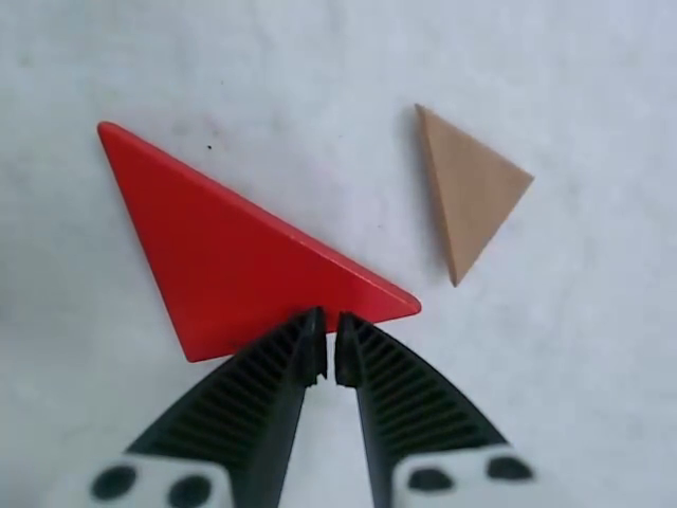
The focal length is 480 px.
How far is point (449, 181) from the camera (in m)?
0.115
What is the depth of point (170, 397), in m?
0.147
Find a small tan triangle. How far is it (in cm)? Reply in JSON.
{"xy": [478, 185], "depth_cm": 11.5}
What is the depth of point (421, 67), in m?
0.115
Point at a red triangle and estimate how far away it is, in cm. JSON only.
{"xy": [234, 269], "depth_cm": 12.4}
